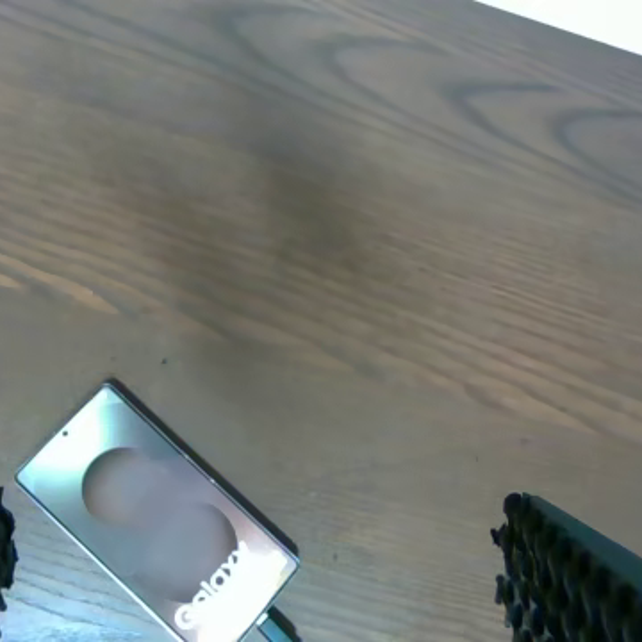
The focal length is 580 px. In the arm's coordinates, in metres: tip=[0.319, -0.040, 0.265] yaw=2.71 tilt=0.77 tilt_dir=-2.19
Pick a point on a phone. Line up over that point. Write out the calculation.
Phone: pixel (154, 516)
Spot straight below the gripper: (185, 504)
Gap right in the image ~ -0.018 m
Gap up in the image ~ -0.007 m
Image right, in the arm's axes = (cos(yaw), sin(yaw)) = (cos(2.71), sin(2.71)) = (-0.908, 0.418)
Image up, in the arm's axes = (-sin(yaw), cos(yaw)) = (-0.418, -0.908)
Move = gap right * image right + gap up * image up = -0.018 * (-0.908, 0.418) + (-0.007) * (-0.418, -0.908) = (0.019, -0.001) m
New position = tip + move = (0.319, -0.040) + (0.019, -0.001) = (0.338, -0.041) m
Distance to move = sqrt(0.019**2 + (-0.001)**2) = 0.019 m
Lined up before moving (within 0.02 m)? 0.019 < 0.02, so yes
